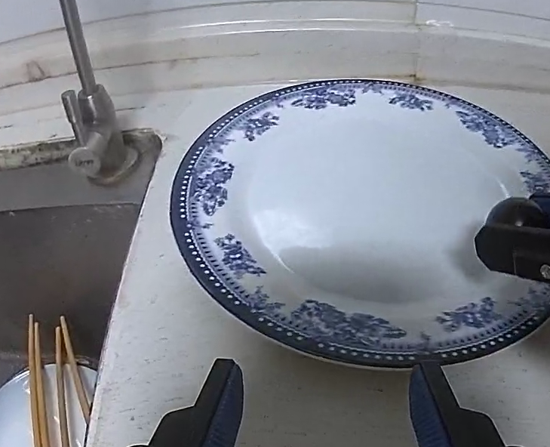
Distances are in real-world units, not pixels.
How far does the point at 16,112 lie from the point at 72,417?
255mm

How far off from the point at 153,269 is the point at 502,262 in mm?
158

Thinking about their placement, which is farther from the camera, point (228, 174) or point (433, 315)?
point (228, 174)

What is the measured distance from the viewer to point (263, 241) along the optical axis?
0.732 feet

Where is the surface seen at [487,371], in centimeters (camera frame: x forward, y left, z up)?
(17.0, -8.7, -6.1)

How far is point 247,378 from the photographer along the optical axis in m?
0.178

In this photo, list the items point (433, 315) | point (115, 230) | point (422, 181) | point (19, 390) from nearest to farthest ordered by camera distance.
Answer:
1. point (433, 315)
2. point (422, 181)
3. point (115, 230)
4. point (19, 390)

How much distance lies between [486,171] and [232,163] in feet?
0.484

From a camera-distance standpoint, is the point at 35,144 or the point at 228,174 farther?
the point at 35,144

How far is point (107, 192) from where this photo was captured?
290 millimetres

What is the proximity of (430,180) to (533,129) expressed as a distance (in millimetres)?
118

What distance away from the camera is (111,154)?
0.291 meters

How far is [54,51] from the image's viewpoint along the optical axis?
328 mm

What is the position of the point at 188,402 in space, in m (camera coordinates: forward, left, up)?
(0.171, 0.035, -0.070)

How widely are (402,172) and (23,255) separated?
0.273 metres

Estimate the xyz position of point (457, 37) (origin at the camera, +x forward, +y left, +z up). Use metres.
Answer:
(0.313, -0.135, 0.144)

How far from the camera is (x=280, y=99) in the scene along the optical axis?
0.989 feet

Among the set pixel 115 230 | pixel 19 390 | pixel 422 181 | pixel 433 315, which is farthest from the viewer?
pixel 19 390

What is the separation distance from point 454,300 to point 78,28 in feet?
0.807

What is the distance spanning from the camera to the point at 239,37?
323mm

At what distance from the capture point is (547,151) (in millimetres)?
275

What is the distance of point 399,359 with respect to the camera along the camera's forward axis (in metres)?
0.163
